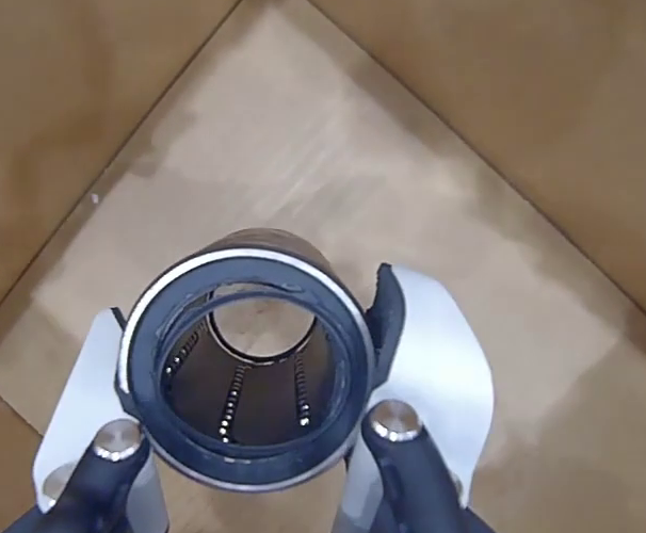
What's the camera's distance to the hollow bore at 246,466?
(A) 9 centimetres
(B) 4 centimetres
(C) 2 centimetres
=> A
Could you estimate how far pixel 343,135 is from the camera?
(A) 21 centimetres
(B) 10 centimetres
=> A
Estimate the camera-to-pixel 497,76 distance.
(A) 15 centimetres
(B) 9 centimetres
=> A
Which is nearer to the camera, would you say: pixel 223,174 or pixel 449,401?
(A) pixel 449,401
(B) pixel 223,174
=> A
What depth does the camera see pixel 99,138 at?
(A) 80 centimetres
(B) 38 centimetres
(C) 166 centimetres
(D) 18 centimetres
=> D
